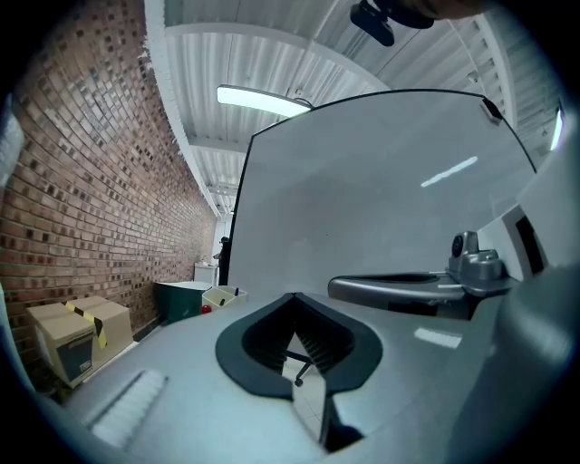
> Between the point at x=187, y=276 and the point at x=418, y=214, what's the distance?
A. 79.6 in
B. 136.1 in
B
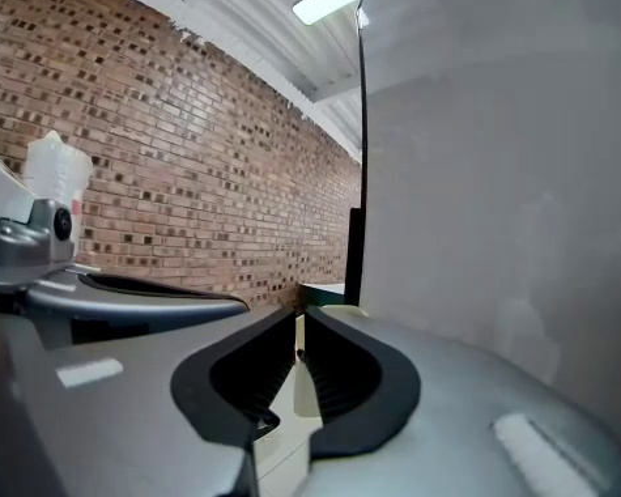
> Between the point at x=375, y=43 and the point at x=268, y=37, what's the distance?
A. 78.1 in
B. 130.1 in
A
